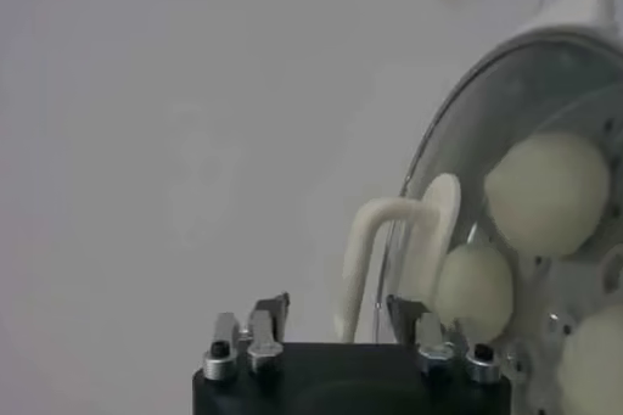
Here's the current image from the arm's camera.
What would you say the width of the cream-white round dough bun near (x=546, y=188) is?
My estimate is 7.5 cm.

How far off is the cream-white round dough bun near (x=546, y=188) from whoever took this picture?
Roughly 23.6 cm.

